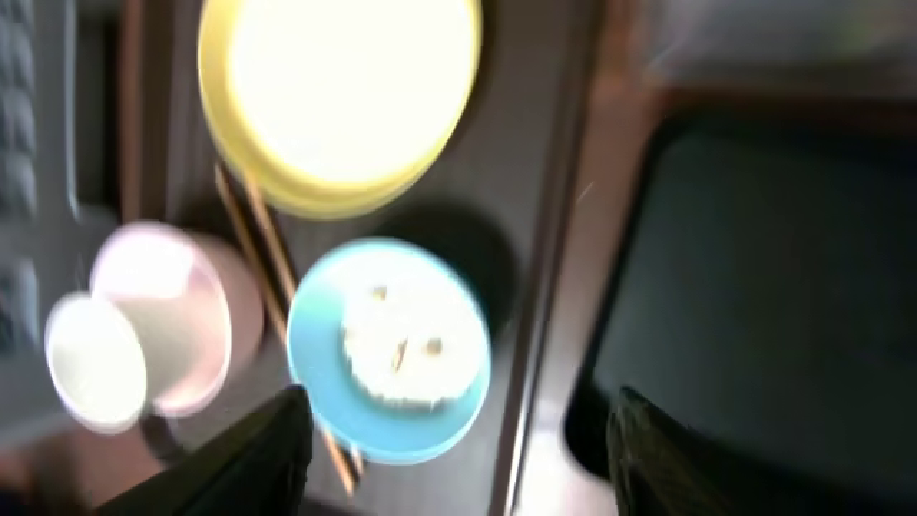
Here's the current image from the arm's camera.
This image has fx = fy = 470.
Question: Fingertips to the pale pink bowl at (198, 307): how far? Reply in plain English.
Answer: Looks like 25.2 cm.

Question: Fingertips to the small white cup at (92, 357): how far? Reply in plain English.
Answer: About 26.1 cm from the small white cup at (92, 357).

